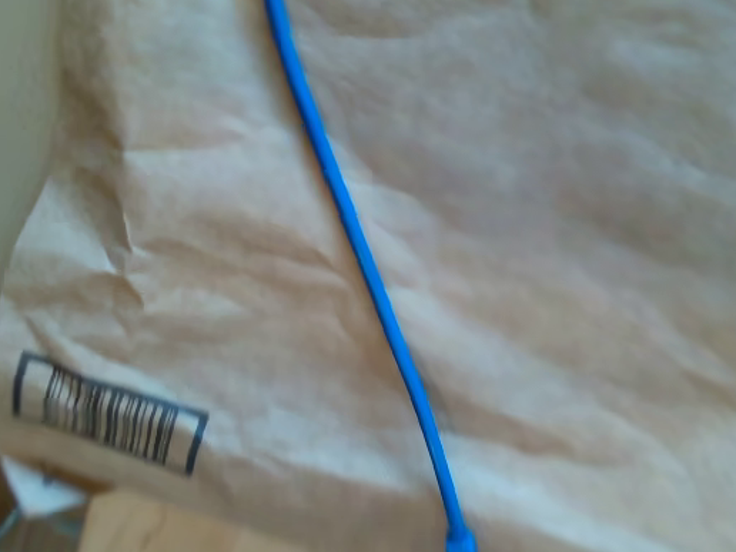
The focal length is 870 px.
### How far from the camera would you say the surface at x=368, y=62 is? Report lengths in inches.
11.9 in

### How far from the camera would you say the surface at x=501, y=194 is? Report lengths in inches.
12.5 in

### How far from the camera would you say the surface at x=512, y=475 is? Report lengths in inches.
14.0 in

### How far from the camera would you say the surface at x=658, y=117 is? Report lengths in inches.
11.6 in

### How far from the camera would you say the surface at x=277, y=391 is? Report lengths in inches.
13.9 in

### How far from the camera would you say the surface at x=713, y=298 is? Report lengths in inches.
12.6 in

